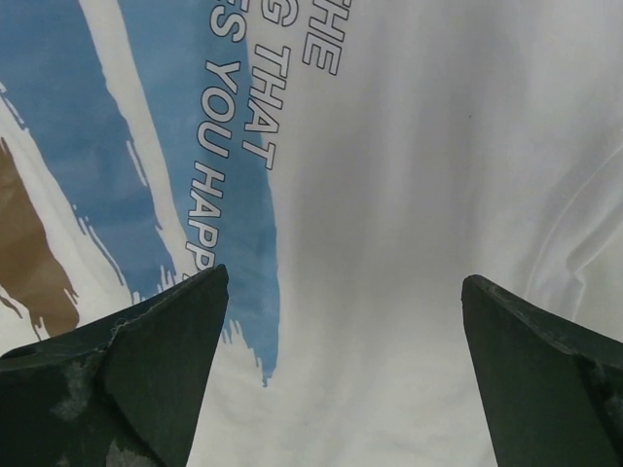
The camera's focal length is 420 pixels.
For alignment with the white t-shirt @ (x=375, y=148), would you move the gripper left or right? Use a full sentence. From the hand's current position, the white t-shirt @ (x=375, y=148) is to the right.
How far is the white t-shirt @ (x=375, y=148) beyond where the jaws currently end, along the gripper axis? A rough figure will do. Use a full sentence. Projected onto the approach axis, the distance from the fingertips to the white t-shirt @ (x=375, y=148) comes to 4 cm.
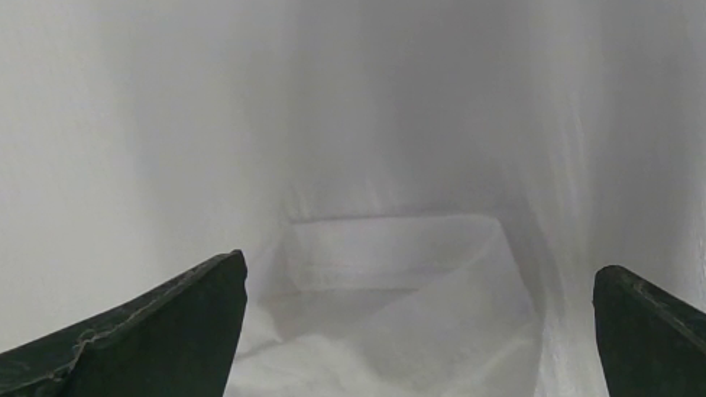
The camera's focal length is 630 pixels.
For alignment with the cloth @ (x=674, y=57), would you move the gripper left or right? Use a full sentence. From the hand's current position, the cloth @ (x=674, y=57) is to the right.
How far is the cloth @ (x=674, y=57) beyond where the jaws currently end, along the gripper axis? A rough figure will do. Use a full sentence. Projected onto the approach axis, the distance from the fingertips to the cloth @ (x=674, y=57) comes to 3 cm.
